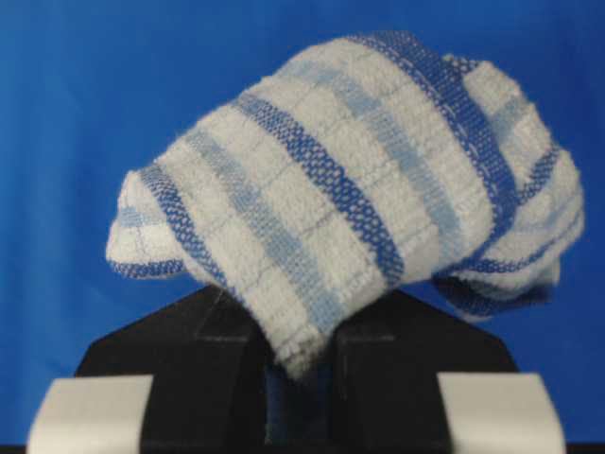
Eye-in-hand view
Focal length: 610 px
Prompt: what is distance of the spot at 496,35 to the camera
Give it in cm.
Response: Its depth is about 33.7 cm.

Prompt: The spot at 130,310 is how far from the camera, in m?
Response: It's 0.284 m away.

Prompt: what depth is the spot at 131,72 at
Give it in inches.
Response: Roughly 13.1 in.

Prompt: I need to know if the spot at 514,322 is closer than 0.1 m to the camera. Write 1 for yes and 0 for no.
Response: 0

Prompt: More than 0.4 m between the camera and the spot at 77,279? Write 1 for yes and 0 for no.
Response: 0

